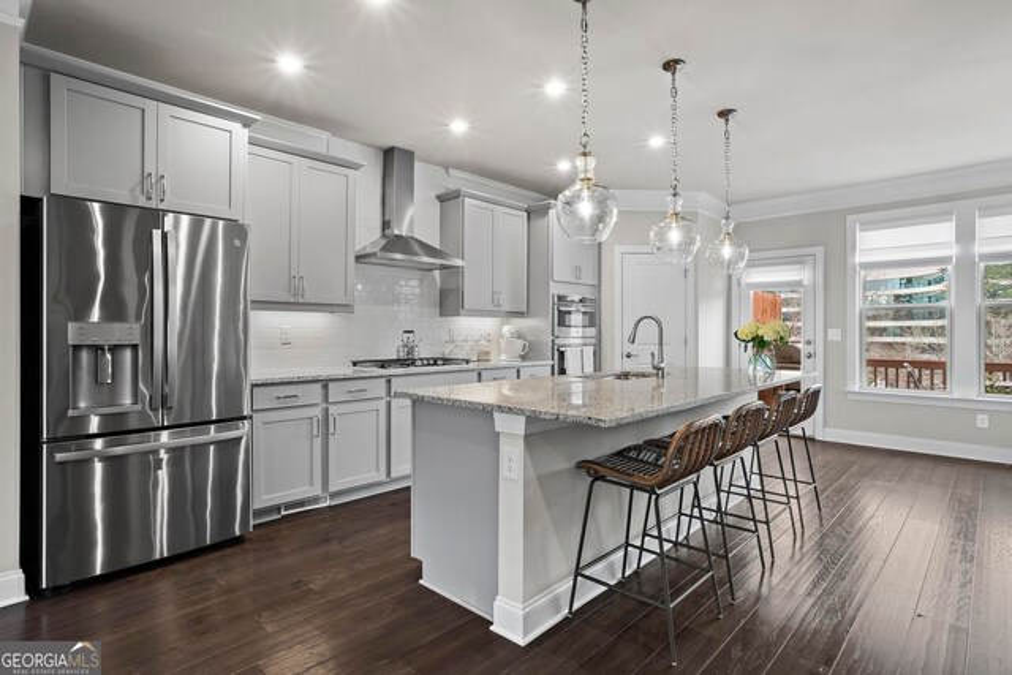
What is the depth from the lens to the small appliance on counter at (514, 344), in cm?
543.0
